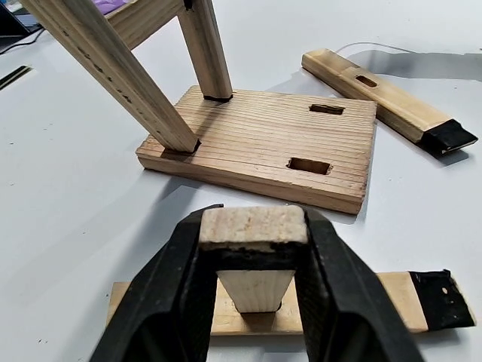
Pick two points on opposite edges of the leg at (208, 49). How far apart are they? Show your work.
Actual size ≈ 3.5 cm
Opposite edges: (190, 54), (221, 47)
Size in the image = √((221 - 190)² + (54 - 47)²) = 32 px
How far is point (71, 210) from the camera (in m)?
0.231
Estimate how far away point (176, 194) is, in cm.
22.4
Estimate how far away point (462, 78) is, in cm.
27.4
